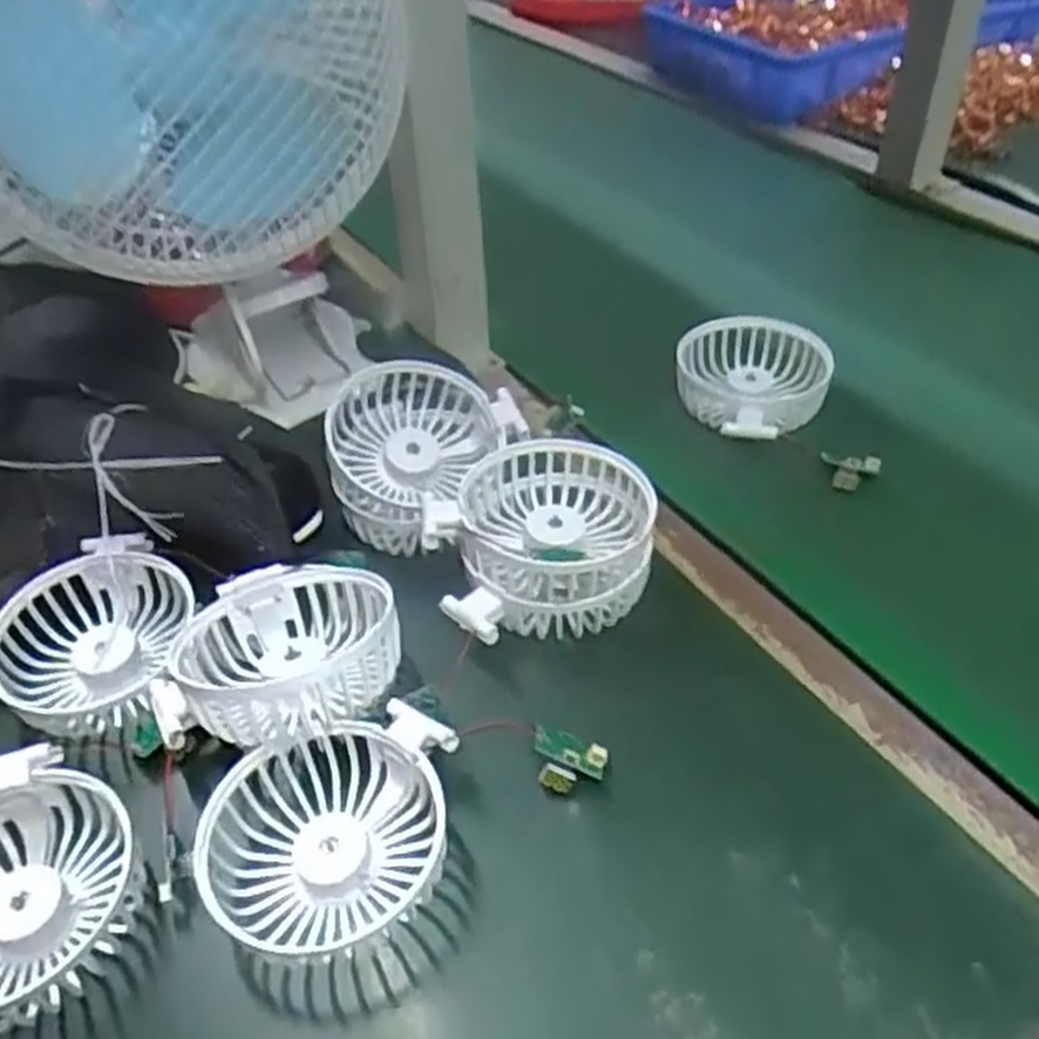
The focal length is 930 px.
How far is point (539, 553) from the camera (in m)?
0.412
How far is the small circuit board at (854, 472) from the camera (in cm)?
50.9
